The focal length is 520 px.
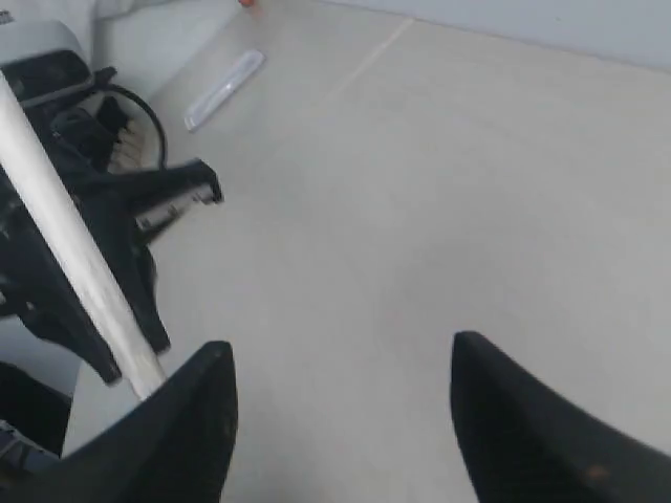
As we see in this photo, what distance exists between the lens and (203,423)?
0.314 feet

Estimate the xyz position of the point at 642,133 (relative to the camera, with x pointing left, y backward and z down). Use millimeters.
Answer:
(-220, -372, -70)

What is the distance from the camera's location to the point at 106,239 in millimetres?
227

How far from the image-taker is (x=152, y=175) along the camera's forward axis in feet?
0.860

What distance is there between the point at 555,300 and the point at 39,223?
0.289 m

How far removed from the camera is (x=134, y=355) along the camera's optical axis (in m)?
0.208

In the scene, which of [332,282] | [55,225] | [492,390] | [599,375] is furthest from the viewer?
[332,282]

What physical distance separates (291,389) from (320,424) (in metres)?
0.051

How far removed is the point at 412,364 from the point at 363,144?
323 mm

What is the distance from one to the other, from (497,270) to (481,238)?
0.123 ft

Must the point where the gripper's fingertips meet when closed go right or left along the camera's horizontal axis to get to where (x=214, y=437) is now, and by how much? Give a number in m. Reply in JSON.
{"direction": "left", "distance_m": 0.025}

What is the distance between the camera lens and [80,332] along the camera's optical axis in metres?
0.214

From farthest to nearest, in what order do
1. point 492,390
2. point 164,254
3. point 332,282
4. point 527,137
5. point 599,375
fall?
point 164,254, point 332,282, point 527,137, point 599,375, point 492,390

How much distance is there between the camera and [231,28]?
5.250ft

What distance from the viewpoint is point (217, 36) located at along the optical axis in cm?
156.6

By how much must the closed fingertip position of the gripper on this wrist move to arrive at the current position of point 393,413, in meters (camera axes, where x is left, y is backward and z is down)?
(-0.039, -0.234, 0.090)

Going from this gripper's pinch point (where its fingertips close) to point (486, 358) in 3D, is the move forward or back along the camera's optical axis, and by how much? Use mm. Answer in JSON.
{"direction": "back", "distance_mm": 19}

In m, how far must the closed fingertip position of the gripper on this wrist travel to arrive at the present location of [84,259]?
0.126

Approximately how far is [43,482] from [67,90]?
236 mm

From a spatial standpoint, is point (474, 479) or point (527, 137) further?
point (527, 137)

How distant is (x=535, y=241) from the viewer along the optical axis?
370 mm

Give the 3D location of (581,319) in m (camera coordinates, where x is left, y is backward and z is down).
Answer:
(-0.149, -0.313, 0.053)

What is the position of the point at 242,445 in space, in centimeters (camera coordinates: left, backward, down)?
(7.5, -43.0, 17.7)

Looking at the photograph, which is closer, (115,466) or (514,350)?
(115,466)

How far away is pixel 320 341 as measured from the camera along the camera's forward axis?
0.450 meters

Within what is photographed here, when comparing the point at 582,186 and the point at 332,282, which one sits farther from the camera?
the point at 332,282
